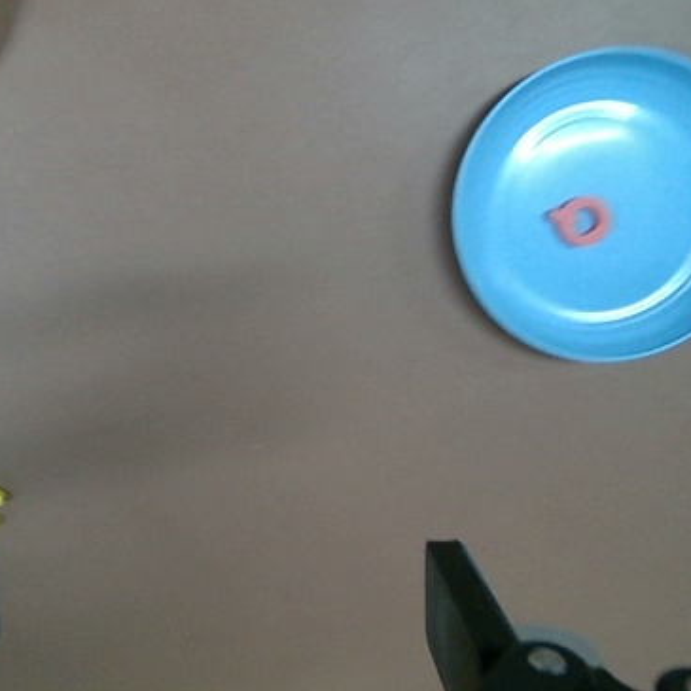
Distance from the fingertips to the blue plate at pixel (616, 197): 41.3cm.
